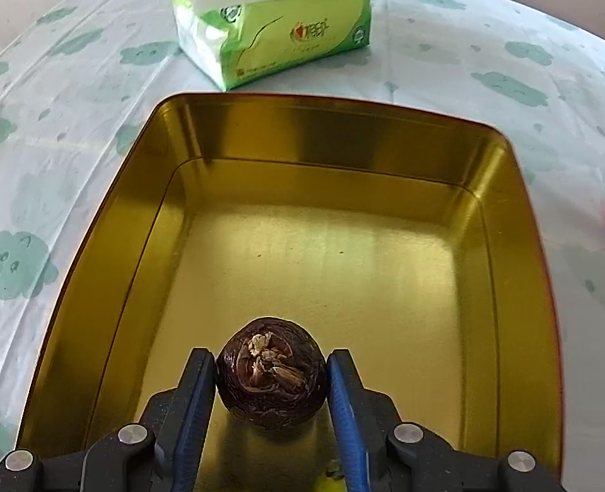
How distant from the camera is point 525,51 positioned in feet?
1.047

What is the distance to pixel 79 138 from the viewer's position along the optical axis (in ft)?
0.774

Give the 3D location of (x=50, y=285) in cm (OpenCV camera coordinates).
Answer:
(-13.3, 2.0, 17.4)

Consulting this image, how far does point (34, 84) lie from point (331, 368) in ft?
1.211

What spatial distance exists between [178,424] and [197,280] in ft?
0.351

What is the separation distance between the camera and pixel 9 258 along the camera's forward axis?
0.182 meters

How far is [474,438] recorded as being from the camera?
140 millimetres

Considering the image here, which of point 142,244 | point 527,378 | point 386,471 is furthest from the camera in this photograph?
point 142,244

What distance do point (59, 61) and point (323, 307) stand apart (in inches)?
14.03

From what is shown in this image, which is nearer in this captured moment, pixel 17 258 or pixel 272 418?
pixel 272 418

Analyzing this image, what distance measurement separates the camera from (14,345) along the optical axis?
0.155m

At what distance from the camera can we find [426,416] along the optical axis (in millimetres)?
146

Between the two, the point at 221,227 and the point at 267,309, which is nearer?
the point at 267,309

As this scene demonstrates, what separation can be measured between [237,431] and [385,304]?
0.085 metres

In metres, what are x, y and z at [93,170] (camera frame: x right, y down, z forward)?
(-0.132, -0.049, 0.218)

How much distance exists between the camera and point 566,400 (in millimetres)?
146

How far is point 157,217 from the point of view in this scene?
0.195m

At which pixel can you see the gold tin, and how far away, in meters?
[85,274], 0.131 meters
